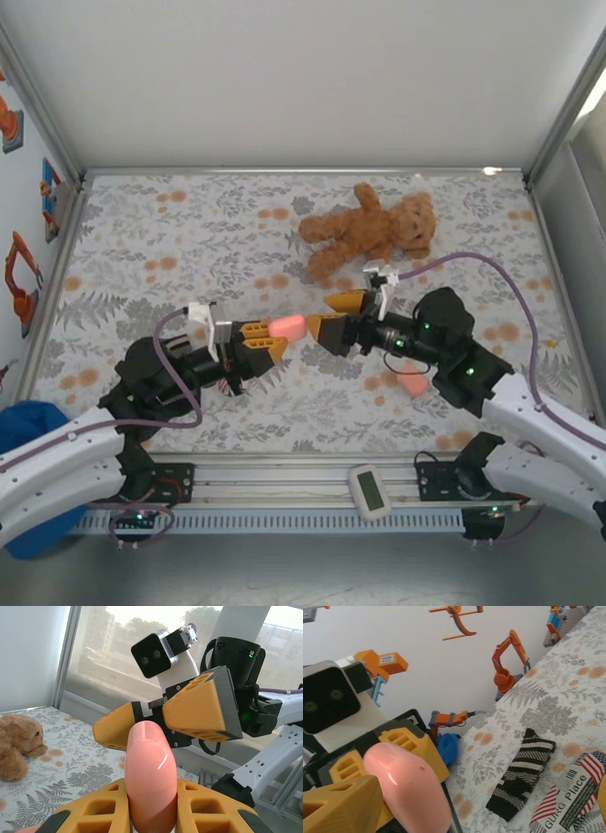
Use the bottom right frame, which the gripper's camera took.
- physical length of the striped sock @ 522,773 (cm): 16
